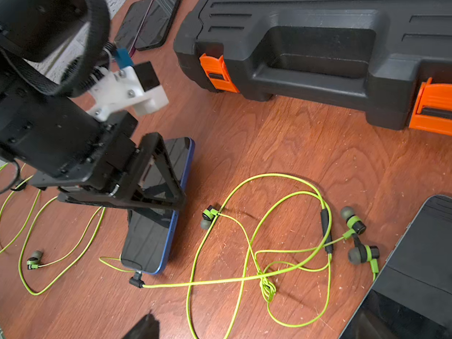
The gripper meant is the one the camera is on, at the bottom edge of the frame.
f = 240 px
1. How far ahead along the tool axis is the grey phone seen at 450,277 from the TCP?
2.6 inches.
2. How far must the fingertips go to be at the blue-edged phone seen at 148,247?
8.3 inches.
3. Compared with the jaws, is the grey phone seen at 450,277 on the left or the right?
Right.
